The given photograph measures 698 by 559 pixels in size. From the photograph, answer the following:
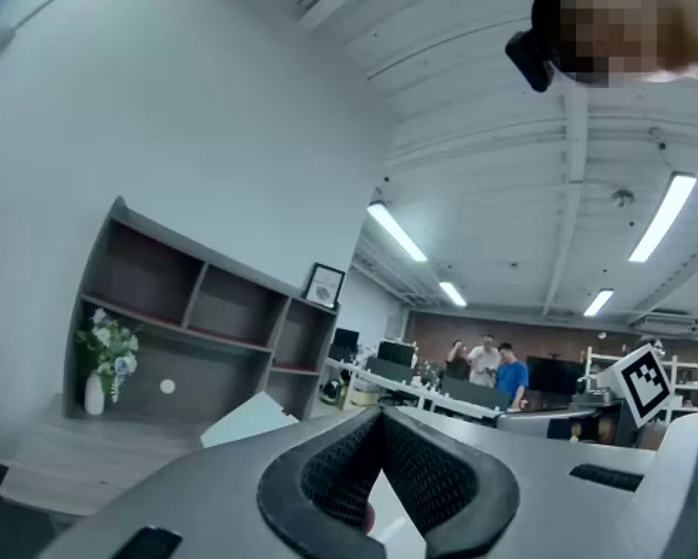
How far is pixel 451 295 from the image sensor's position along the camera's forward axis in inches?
152.64

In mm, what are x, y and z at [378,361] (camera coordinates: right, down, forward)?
(404, 1164, 2890)

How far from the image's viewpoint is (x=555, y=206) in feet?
5.153

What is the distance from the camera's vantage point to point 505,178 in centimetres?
160.8

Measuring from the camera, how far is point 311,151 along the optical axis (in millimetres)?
985

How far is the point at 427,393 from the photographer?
2175 millimetres

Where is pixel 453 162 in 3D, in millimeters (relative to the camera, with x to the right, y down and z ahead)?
(924, -1101, 1727)

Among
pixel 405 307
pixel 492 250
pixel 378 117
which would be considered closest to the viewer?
pixel 378 117

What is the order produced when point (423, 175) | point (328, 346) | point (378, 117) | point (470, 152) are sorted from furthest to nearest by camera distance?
point (423, 175) > point (470, 152) > point (378, 117) > point (328, 346)

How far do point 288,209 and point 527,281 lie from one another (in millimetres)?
3979

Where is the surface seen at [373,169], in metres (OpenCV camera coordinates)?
(0.148, -0.715, 1.320)

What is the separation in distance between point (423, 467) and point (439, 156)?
219.2cm

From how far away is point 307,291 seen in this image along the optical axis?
0.962 m

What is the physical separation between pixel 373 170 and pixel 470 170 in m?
1.091

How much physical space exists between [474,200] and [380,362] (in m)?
2.383

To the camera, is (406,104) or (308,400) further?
(406,104)

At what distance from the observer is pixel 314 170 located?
1001 mm

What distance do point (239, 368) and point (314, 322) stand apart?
391 millimetres

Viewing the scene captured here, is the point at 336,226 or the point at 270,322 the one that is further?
the point at 336,226

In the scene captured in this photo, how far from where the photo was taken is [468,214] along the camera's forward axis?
2.270 metres

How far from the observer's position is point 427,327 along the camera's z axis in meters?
5.036

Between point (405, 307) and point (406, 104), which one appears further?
point (405, 307)

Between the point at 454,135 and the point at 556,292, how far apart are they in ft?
11.208
